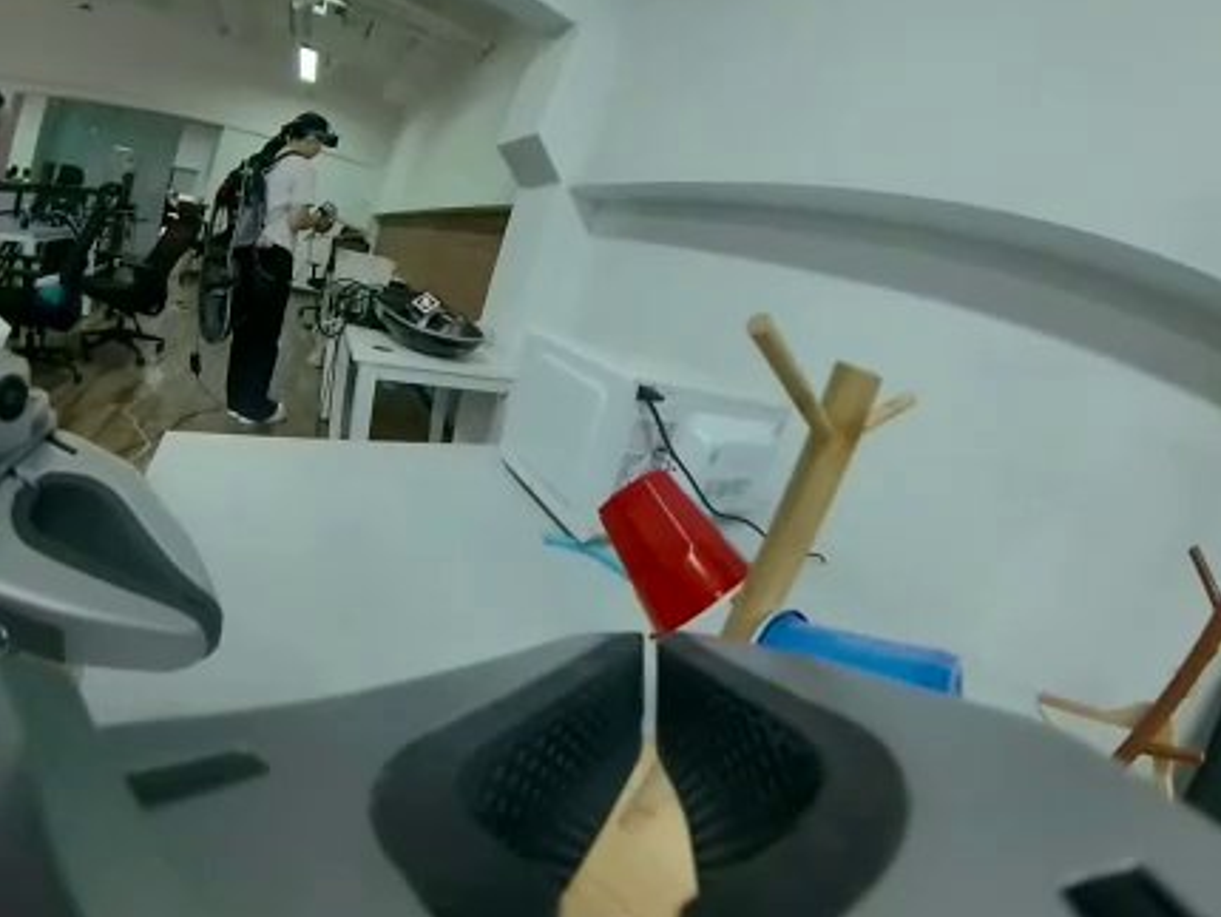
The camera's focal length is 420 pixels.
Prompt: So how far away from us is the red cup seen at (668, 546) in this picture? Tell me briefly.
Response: In this image, the depth of the red cup seen at (668, 546) is roughly 0.21 metres.

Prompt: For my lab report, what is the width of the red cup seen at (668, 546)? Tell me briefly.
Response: In reality, the red cup seen at (668, 546) is 0.05 metres wide.

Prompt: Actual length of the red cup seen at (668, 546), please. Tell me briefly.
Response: Along its longest axis, the red cup seen at (668, 546) measures 0.07 metres.

